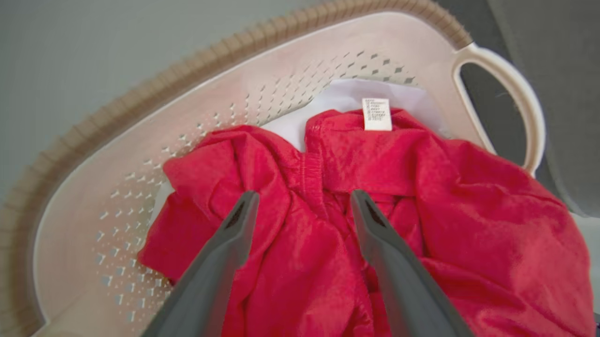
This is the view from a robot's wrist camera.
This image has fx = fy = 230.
<question>Need to know the nearer one: the small white label at x=377, y=113 or the basket at x=290, y=60. Format: JSON</question>
<answer>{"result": "basket"}</answer>
<question>How far is pixel x=407, y=168 to the red clothing at x=422, y=197? Report lengths in mm. Format: JSON</question>
<answer>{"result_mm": 26}</answer>
<question>Along the viewing direction, how far away is the red clothing at x=422, y=197? Report lengths in mm. Format: JSON</question>
<answer>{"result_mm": 164}</answer>
<question>Who is nearer to the camera, pixel x=371, y=91 or pixel x=407, y=168? Format: JSON</question>
<answer>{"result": "pixel x=407, y=168"}</answer>
<question>How far back from the lens is pixel x=409, y=46? Report lengths in mm. Format: JSON</question>
<answer>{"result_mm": 169}</answer>
<question>How far does pixel x=133, y=132 lie from the point of view of this shot? Report lengths in mm. Format: JSON</question>
<answer>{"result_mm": 114}</answer>
<question>depth of pixel x=288, y=54
Report lengths in mm. Format: JSON</question>
<answer>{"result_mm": 149}</answer>
<question>depth of pixel x=138, y=29
Report lengths in mm. Format: JSON</question>
<answer>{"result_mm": 223}</answer>
